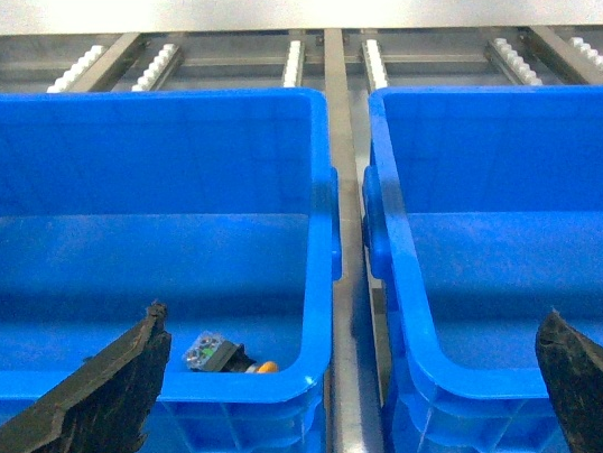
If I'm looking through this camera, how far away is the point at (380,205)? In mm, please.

approximately 329 millimeters

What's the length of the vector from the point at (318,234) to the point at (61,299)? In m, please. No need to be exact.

approximately 0.33 meters

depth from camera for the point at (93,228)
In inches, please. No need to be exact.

approximately 21 inches

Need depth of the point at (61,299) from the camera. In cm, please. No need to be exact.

approximately 47 centimeters

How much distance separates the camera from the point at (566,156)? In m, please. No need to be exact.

approximately 0.48 meters

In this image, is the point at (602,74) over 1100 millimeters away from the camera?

no

